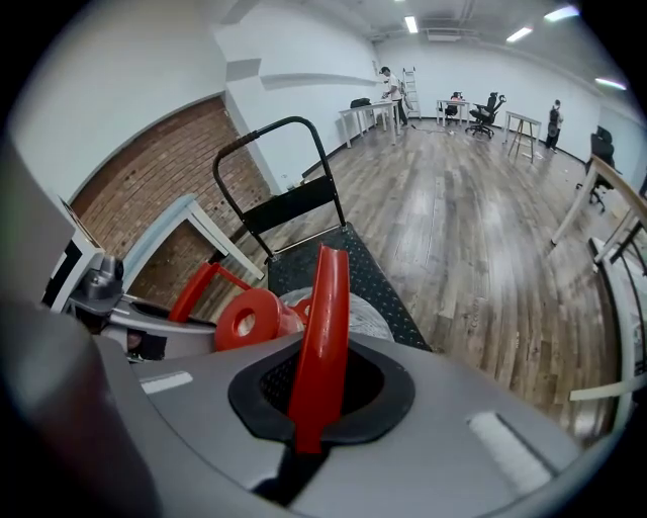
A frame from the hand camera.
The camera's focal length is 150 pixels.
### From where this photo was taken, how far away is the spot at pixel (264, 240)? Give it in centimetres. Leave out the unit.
140.5

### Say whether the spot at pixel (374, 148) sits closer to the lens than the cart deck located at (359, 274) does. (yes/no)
no

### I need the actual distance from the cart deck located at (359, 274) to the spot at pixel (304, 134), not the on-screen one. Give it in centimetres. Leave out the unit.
222.2

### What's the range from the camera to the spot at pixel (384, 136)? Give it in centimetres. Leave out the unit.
268.9

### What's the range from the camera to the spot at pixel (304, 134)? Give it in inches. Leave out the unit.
72.3

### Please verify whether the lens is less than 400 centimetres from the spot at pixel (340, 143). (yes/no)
yes

